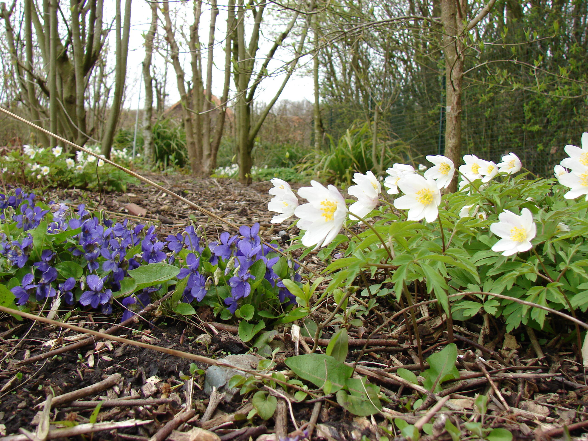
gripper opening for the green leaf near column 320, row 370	0.022 meters
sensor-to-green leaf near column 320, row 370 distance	0.329 meters
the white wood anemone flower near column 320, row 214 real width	0.040 meters
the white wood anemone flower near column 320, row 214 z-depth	0.312 meters
